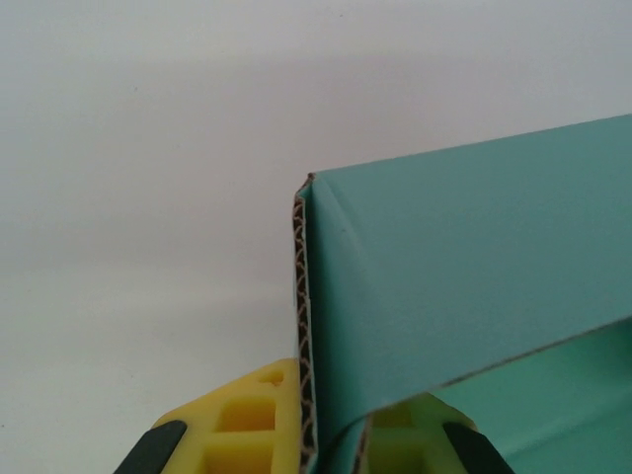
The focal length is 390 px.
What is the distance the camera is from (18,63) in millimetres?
291

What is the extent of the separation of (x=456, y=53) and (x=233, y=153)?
0.780ft

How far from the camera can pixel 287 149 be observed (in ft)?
1.00

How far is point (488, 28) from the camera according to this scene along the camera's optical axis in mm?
385

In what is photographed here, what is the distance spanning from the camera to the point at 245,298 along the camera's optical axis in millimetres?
265

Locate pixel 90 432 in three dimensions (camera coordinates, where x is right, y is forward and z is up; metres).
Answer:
(-0.131, 0.227, -0.115)

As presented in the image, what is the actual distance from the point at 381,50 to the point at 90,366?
0.34m

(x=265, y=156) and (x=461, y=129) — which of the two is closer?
(x=265, y=156)

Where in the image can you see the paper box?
(464, 286)

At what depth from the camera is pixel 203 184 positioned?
0.938 ft

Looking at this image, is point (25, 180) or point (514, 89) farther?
point (514, 89)

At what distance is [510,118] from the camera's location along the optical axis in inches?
13.88

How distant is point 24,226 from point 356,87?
27.4 cm

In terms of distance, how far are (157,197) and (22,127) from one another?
111 mm

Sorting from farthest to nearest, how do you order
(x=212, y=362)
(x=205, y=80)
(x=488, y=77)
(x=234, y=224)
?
1. (x=488, y=77)
2. (x=205, y=80)
3. (x=234, y=224)
4. (x=212, y=362)

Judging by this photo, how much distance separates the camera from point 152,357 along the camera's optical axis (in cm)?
24.5

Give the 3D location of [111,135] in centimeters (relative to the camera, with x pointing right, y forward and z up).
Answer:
(-15.0, 28.6, 7.5)

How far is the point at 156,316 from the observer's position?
252mm
